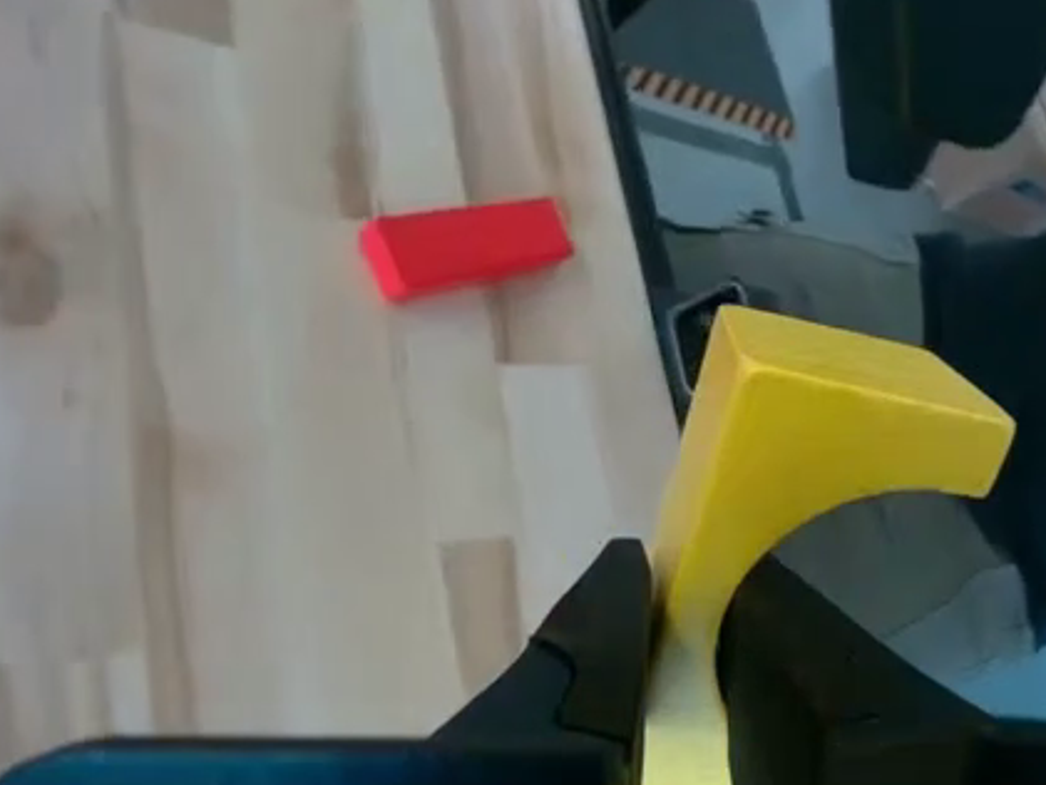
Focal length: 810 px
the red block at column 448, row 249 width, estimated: 3 centimetres
